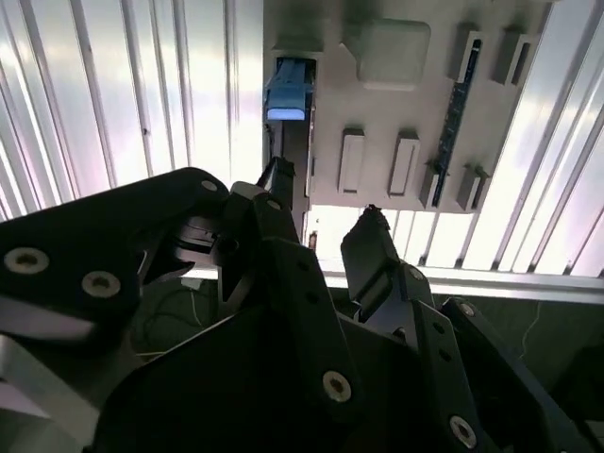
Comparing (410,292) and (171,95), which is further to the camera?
(171,95)

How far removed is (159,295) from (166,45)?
4.560ft

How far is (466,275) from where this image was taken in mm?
413

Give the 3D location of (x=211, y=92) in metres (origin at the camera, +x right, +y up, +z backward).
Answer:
(-0.076, 0.114, -0.321)

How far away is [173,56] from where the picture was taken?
0.31 meters

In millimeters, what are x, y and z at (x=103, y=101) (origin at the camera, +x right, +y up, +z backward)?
(-174, 109, -328)

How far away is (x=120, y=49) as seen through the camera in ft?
1.00

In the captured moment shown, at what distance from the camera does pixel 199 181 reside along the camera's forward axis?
0.11 meters

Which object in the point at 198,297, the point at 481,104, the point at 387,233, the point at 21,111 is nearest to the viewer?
the point at 387,233

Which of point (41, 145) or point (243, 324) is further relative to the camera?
point (41, 145)

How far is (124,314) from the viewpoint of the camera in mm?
63

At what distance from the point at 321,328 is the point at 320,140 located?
0.27 m

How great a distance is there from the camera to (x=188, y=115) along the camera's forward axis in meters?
0.33

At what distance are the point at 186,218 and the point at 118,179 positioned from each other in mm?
312

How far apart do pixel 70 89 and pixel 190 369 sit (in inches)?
13.69

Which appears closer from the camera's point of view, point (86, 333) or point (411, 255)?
point (86, 333)

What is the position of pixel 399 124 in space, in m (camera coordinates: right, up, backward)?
(0.085, 0.086, -0.320)

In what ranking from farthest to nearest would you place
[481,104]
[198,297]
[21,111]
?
[198,297] → [21,111] → [481,104]

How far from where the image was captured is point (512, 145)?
33.6 centimetres

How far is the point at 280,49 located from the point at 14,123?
0.26 m

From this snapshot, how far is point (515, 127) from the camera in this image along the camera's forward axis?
12.90 inches

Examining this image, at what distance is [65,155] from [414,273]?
36.1 cm

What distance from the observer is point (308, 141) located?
180 mm
